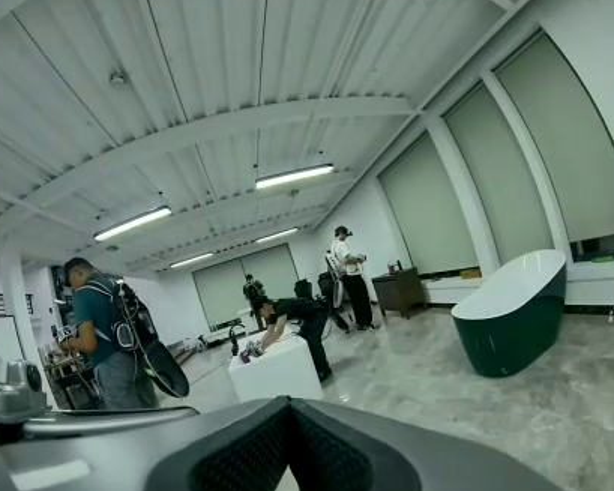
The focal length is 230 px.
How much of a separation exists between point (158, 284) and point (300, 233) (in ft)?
11.551

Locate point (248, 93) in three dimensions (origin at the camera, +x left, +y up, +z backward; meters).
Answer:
(0.526, 1.458, -1.982)

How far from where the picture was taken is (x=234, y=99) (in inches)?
78.12

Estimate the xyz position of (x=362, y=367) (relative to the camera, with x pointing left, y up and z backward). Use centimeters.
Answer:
(-61.8, -128.4, -218.2)

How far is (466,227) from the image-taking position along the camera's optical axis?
2.807 m

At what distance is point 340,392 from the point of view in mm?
1780

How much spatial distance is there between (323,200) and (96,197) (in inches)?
168.15

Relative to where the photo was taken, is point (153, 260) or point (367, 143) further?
point (153, 260)

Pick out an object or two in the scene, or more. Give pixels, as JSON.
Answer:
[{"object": "dark green bathtub", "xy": [511, 310]}]

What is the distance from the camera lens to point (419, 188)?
3449mm

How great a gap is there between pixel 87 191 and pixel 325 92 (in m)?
2.864

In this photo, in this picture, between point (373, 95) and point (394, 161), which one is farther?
point (394, 161)

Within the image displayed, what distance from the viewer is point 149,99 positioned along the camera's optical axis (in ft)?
5.049

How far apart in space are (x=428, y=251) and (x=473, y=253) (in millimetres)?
864

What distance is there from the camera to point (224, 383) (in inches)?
107.94

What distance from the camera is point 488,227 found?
8.040 feet

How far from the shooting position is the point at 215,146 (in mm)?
2506

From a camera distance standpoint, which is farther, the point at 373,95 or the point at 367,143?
the point at 367,143
